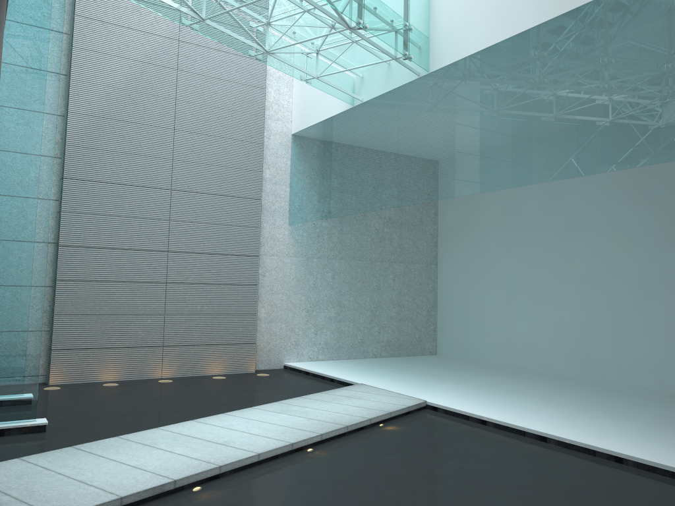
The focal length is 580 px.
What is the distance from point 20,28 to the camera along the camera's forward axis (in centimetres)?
370

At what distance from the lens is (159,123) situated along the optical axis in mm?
5859

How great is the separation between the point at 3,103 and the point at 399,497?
3.24 m

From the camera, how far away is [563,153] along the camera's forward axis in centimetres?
366

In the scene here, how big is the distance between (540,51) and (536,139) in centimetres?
59

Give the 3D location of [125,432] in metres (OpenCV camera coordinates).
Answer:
(-1.31, 1.24, 3.61)

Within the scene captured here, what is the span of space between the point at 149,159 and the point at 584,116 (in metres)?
4.03

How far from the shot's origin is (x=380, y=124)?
5363 millimetres

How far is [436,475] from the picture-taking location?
9.60ft

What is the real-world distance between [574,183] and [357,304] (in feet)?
9.35

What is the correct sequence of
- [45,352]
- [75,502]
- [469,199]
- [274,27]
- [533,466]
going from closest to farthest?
[75,502] < [533,466] < [274,27] < [45,352] < [469,199]

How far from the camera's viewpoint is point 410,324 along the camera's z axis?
7.63 m

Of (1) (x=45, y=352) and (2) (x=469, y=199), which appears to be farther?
(2) (x=469, y=199)

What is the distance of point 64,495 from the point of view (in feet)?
7.77

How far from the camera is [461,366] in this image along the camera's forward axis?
6689 mm

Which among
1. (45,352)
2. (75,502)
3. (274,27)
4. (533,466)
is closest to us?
(75,502)

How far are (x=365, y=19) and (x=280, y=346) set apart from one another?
3.86m

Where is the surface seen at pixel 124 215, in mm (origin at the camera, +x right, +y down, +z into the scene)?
(-2045, -163, 5621)

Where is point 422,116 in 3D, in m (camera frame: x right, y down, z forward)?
(0.71, -0.96, 4.86)

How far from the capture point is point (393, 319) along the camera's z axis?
749 centimetres

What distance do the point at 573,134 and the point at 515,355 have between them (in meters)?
3.76

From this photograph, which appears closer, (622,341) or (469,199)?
(622,341)

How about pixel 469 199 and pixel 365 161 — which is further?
pixel 469 199
